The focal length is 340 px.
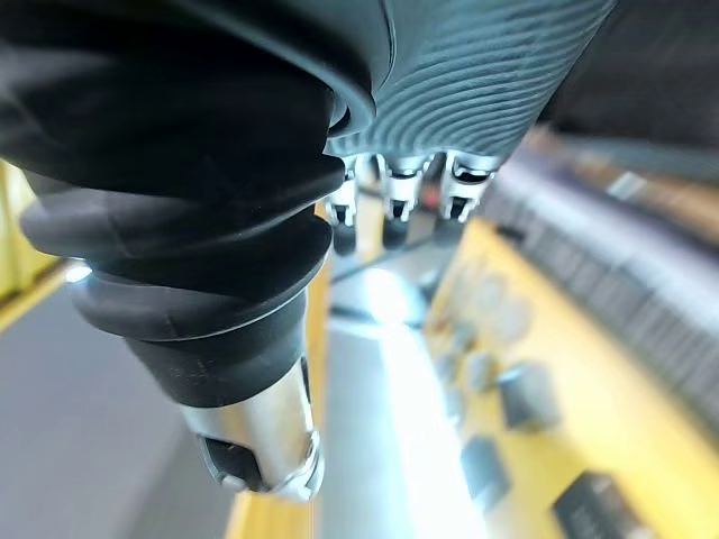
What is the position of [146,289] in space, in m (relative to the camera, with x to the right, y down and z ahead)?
(-0.036, 0.001, 0.060)

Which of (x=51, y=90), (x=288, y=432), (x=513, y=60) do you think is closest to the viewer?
(x=51, y=90)

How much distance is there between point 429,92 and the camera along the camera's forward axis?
0.07 m

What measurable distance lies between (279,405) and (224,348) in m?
0.03

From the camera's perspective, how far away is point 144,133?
48 millimetres

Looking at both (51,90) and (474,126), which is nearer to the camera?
(51,90)

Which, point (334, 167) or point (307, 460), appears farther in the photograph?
point (307, 460)

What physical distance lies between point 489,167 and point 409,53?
0.187 feet

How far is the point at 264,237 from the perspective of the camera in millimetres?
64

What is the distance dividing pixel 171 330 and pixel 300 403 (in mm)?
50

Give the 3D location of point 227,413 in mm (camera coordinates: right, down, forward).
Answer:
(-31, 33, 84)

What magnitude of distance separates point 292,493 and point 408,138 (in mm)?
116

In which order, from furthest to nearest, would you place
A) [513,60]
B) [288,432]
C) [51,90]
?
[288,432], [513,60], [51,90]

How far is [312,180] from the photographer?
6.2 centimetres

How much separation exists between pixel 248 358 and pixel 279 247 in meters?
0.03

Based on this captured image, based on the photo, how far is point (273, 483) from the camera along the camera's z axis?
0.339ft

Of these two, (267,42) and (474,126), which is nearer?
(267,42)

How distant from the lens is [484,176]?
0.12 metres

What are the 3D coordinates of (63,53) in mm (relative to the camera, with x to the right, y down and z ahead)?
(-34, -27, 39)

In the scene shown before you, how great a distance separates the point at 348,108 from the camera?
66 millimetres

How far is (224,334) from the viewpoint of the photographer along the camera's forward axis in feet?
0.22

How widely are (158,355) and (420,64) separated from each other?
0.08 m

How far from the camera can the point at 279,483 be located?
0.10 meters
